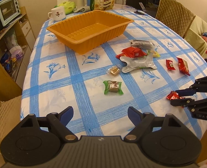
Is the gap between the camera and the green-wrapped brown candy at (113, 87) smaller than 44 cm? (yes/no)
Yes
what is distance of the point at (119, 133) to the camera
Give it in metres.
I'd estimate 0.175 m.
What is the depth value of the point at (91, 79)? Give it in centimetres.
The camera is 24.4 cm from the point at (91, 79).
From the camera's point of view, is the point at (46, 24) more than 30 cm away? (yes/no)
Yes
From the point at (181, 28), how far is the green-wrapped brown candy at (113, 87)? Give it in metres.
Around 1.021 m, point to point.
